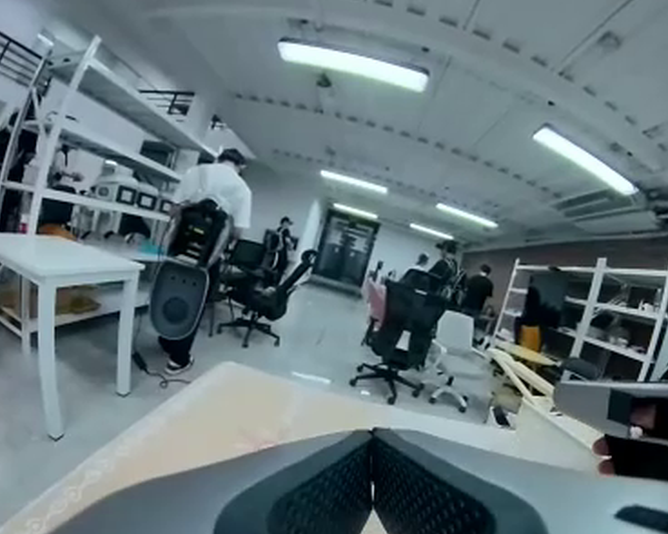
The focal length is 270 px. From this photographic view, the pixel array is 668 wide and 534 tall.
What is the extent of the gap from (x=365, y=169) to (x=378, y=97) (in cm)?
228.8

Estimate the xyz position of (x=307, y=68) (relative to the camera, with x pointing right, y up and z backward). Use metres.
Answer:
(-0.330, 2.148, -2.689)

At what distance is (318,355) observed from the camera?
9.497ft

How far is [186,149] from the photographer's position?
126.60 inches

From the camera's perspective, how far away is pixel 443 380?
2721 mm

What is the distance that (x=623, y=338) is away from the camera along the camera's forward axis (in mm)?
2014

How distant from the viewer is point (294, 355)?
2.720 meters

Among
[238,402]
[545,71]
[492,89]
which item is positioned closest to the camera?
[238,402]

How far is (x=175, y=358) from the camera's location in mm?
1819

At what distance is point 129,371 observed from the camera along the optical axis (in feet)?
4.408

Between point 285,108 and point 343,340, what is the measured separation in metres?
3.347

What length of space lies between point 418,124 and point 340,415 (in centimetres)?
352.8

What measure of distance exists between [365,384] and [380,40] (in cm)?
306.6

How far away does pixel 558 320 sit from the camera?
2.596 metres

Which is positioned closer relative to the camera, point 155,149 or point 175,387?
point 175,387

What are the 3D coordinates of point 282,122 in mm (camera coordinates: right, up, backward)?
(-852, 2293, -4188)

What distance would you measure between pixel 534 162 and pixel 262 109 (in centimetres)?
384.6

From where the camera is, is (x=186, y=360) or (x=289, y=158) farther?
(x=289, y=158)

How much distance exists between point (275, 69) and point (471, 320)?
3.592 metres

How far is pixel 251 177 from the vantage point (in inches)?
217.06

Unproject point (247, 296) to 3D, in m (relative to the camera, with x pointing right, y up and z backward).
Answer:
(-0.863, -0.291, -2.720)

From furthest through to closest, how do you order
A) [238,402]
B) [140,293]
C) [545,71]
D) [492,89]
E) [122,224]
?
[122,224] > [140,293] > [492,89] > [545,71] > [238,402]

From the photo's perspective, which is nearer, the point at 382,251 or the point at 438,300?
the point at 438,300
